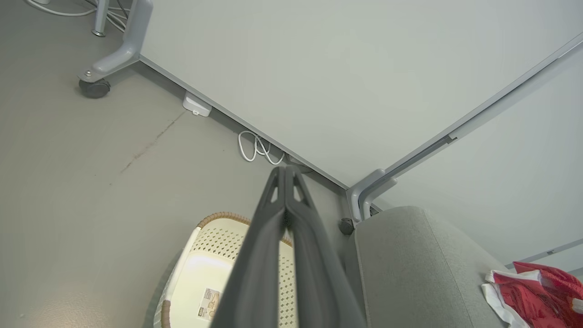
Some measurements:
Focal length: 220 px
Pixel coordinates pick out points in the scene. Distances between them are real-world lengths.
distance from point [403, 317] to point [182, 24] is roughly 909 millimeters
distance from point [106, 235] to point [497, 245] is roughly 1676 millimeters
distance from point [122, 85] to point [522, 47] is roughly 1144 millimeters
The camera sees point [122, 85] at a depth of 643 millimeters.
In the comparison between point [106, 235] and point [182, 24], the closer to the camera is point [106, 235].
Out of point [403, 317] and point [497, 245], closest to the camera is point [403, 317].
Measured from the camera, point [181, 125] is 696 millimeters away.
